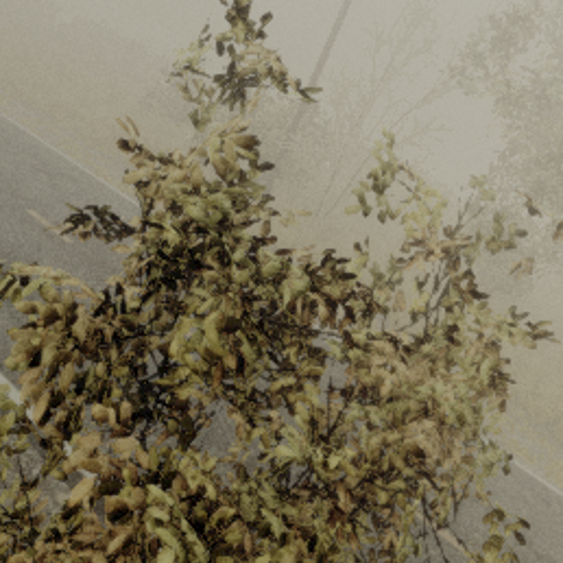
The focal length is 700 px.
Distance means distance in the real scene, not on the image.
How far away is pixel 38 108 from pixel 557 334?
18885 millimetres

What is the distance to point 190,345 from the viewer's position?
416 centimetres

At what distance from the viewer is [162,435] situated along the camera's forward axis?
543cm

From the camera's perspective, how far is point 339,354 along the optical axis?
5.46 meters

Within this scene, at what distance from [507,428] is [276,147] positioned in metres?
14.0

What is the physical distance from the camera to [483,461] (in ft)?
18.9

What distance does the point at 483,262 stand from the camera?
20827 millimetres

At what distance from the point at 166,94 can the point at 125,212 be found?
13.8 m

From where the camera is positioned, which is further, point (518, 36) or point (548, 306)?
point (548, 306)

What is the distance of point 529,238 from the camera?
2081 centimetres

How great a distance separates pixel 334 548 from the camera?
4.06 metres

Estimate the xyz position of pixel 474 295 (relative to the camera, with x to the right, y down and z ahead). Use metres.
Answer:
(1.47, 0.07, 5.24)

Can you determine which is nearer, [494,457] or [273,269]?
[273,269]

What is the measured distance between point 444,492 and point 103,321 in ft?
9.23

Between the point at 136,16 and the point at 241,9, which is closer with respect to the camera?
the point at 241,9

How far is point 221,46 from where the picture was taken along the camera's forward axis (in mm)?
4662

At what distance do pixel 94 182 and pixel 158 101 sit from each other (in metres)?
11.1

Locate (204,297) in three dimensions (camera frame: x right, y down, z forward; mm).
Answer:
(-494, 67, 4747)

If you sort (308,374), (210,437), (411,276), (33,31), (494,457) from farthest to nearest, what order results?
(33,31)
(411,276)
(210,437)
(494,457)
(308,374)

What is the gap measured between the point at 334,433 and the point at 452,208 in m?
27.5

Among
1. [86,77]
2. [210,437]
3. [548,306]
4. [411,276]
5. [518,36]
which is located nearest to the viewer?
[210,437]

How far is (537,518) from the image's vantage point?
1209cm
